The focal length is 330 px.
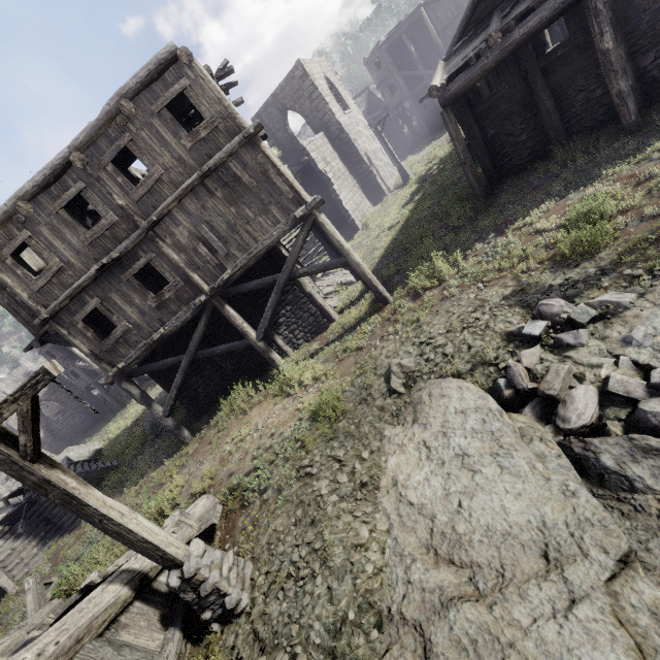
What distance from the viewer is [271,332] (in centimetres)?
1441

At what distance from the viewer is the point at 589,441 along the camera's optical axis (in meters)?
4.74

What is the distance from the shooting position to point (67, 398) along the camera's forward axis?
36812 mm

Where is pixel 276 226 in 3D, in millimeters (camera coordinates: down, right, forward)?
(-3528, -1808, 11234)

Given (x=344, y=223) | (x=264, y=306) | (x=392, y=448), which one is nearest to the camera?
(x=392, y=448)

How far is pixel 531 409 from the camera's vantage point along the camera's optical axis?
5793 millimetres

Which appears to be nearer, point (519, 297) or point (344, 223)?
point (519, 297)

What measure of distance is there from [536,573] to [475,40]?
15307 mm

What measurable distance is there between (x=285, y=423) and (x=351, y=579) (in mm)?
5229

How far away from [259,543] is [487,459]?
4508 mm

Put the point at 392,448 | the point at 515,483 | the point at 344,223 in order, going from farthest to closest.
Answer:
the point at 344,223, the point at 392,448, the point at 515,483

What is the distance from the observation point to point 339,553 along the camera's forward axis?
517cm

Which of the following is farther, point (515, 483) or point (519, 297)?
point (519, 297)

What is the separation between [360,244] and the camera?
2283cm

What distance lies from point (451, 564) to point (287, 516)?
10.7 feet

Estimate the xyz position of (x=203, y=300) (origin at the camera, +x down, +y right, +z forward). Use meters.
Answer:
(-1.02, -4.40, 11.50)

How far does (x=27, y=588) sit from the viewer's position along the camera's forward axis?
9.21 metres

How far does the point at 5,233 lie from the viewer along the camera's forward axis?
33.8ft

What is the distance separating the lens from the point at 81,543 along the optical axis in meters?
12.0

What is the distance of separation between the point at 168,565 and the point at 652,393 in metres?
7.87

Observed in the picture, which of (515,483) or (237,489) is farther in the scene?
(237,489)

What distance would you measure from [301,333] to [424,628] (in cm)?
1157

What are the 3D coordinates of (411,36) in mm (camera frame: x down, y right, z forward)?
(-30478, 8517, 34281)
